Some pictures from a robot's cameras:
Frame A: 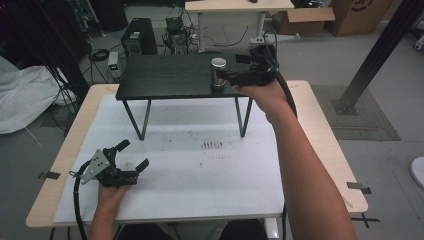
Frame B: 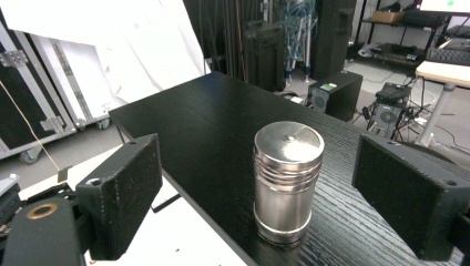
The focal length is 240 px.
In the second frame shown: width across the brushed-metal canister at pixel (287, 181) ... 1.4 in
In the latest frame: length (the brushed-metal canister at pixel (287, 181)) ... 3.5 in
